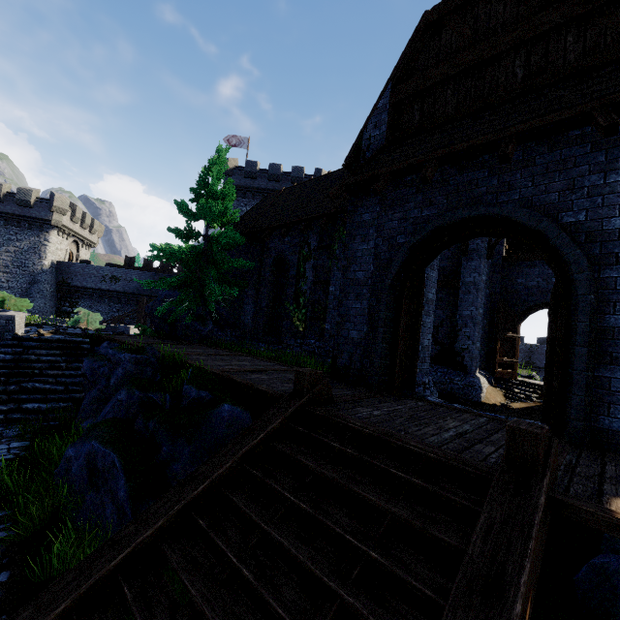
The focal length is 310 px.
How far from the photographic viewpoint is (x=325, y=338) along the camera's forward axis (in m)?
12.0

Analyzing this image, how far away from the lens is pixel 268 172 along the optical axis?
3338 centimetres

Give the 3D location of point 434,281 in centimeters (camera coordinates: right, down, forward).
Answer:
(406, -93, 1010)

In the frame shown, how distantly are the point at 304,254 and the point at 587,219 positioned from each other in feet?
32.0

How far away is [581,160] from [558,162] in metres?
0.30

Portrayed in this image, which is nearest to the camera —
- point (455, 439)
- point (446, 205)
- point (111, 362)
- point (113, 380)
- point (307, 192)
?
point (455, 439)

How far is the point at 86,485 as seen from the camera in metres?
4.58

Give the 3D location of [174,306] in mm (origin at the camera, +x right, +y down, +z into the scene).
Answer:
(-6028, -151, 13828)

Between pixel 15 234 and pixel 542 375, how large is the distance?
5937cm

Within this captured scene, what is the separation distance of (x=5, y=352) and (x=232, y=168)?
29596mm

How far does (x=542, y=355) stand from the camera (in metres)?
35.8

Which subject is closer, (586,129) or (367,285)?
(586,129)

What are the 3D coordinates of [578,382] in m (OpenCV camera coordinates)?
(3.92, 1.05, 4.52)

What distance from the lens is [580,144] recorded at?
199 inches

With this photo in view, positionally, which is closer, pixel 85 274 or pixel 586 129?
pixel 586 129

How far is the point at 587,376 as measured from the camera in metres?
4.48

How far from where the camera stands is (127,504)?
3.96m

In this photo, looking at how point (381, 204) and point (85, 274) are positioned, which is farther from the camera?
point (85, 274)

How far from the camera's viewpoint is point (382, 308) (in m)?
6.95

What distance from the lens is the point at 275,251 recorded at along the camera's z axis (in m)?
15.3

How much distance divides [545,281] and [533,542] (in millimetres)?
15720

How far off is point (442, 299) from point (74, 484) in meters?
14.5

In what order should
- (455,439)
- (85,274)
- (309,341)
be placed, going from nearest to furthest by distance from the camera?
1. (455,439)
2. (309,341)
3. (85,274)
